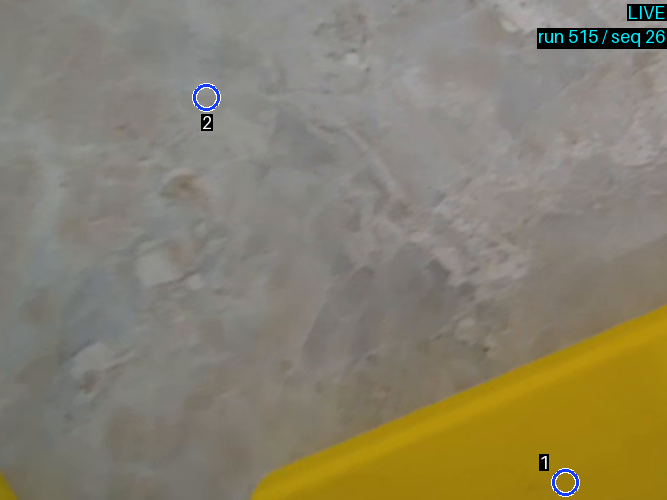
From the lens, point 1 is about 85 millimeters away.
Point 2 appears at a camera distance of 114 millimeters.
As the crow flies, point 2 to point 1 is 80 millimeters.
